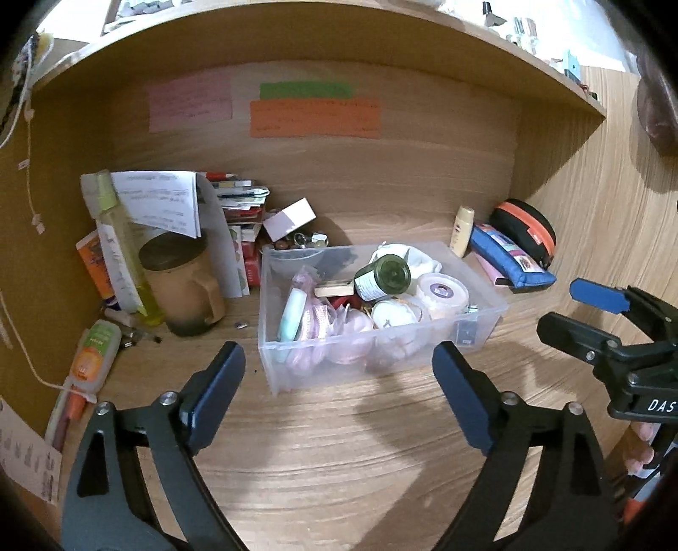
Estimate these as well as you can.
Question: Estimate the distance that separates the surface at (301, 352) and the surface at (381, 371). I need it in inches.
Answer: It's about 3.8 in.

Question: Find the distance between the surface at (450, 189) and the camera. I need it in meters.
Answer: 0.448 m or so.

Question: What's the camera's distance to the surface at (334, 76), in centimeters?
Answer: It's roughly 31.2 cm from the lens.

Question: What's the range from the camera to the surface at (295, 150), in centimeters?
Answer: Somewhere near 36.9 cm.

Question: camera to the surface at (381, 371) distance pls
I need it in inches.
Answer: Looks like 9.8 in.

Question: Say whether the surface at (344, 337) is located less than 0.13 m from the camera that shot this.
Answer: No

